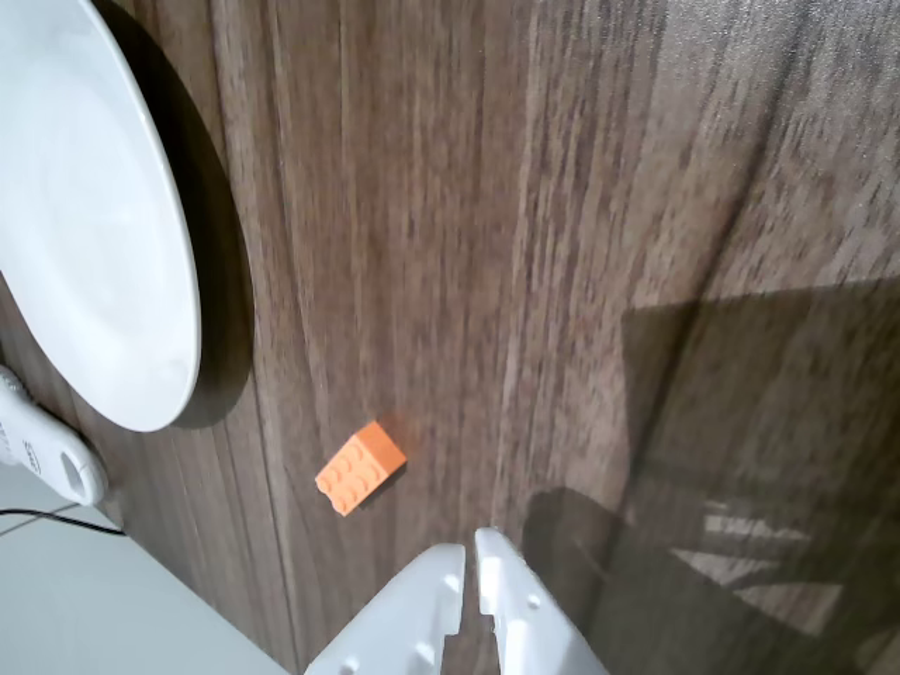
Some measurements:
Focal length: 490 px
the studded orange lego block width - 15 mm
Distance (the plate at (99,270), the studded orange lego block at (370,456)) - 147 mm
